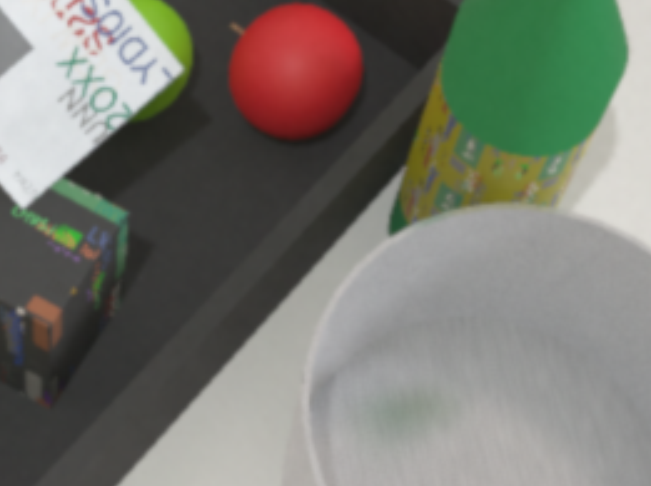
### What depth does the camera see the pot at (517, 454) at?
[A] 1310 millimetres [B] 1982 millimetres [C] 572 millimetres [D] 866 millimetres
[D]

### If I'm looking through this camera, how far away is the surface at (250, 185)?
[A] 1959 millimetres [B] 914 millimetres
[B]

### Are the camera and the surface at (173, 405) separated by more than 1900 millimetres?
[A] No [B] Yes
[A]

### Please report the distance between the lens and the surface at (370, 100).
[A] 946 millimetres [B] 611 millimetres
[A]

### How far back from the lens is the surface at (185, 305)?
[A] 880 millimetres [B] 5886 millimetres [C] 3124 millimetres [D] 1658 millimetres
[A]

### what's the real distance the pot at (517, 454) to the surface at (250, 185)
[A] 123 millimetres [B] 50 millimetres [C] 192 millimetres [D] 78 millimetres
[C]

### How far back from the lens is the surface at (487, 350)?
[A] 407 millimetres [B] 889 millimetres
[B]

